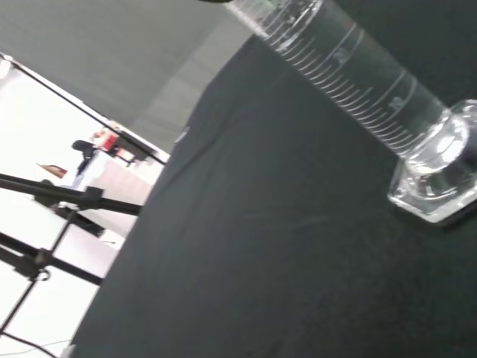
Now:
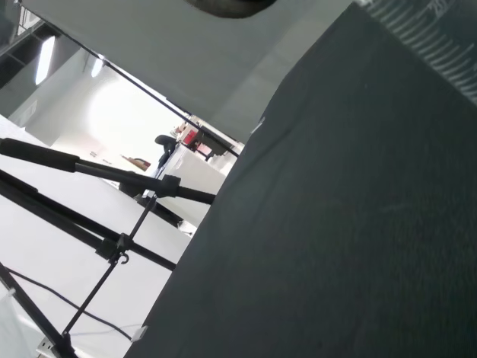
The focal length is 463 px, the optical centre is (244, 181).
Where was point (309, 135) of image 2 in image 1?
[233, 148]
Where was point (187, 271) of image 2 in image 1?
[115, 285]
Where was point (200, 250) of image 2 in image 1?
[128, 264]
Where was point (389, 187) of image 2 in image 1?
[308, 202]
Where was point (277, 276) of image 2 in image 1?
[208, 289]
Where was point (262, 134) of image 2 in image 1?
[186, 144]
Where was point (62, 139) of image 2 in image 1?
out of view
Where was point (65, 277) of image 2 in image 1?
out of view
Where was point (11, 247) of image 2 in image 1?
out of view
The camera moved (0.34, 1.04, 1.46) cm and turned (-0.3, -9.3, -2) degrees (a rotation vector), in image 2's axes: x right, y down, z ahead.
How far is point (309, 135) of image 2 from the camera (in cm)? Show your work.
Match in image 1: (233, 148)
Lens distortion: small
Corrected for the turn = (233, 148) rotated by (0.3, 9.3, 2) degrees = (310, 146)
Shift in y = 146 − 135 = 11 px
Pixels from centre = 146 − 181 = -35 px
Depth = (focal length × move down − pixels from centre × move ahead) ÷ shift = (463 × 1.04 − (-35) × 1.46) ÷ 11 = (481.52 − (-51.1)) ÷ 11 = 532.62 ÷ 11 = 48.4 cm
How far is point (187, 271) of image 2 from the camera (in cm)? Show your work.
Match in image 1: (115, 285)
Lens distortion: small
Corrected for the turn = (115, 285) rotated by (0.3, 9.3, 2) degrees = (190, 276)
Shift in y = 276 − 271 = 5 px, too small to triangulate
Depth ≈ 58.8 cm
